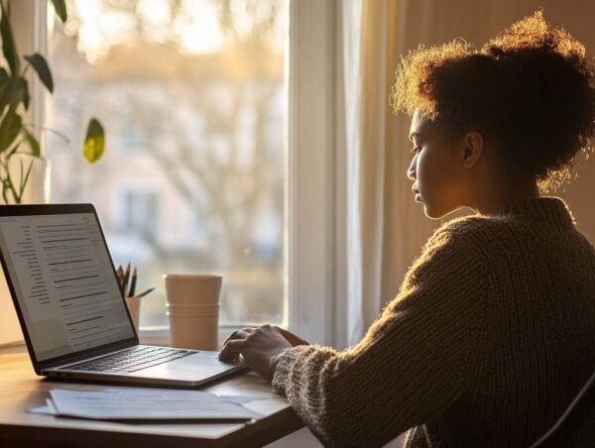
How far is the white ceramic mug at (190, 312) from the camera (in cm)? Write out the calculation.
Opposite edges: (193, 274), (193, 349)
Actual size across the view ~ 14.3 cm
Size in pixels = 349 - 274 = 75 px
Focal length ~ 850 px
Distance = focal length * actual size / size in pixels = 850 * 14.3 / 75 = 162.1 cm
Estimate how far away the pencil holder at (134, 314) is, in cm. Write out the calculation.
Opposite edges: (132, 297), (138, 333)
Actual size across the view ~ 7.4 cm
Size in pixels = sqrt((138 - 132)**2 + (333 - 297)**2) = 36 px
Distance = focal length * actual size / size in pixels = 850 * 7.4 / 36 = 174.7 cm
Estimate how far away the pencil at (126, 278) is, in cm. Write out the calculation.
Opposite edges: (128, 263), (125, 296)
Actual size across the view ~ 6.9 cm
Size in pixels = sqrt((128 - 125)**2 + (296 - 263)**2) = 33 px
Distance = focal length * actual size / size in pixels = 850 * 6.9 / 33 = 177.7 cm
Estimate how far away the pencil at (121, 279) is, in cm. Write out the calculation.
Opposite edges: (118, 267), (125, 295)
Actual size across the view ~ 6.1 cm
Size in pixels = sqrt((125 - 118)**2 + (295 - 267)**2) = 29 px
Distance = focal length * actual size / size in pixels = 850 * 6.1 / 29 = 178.8 cm
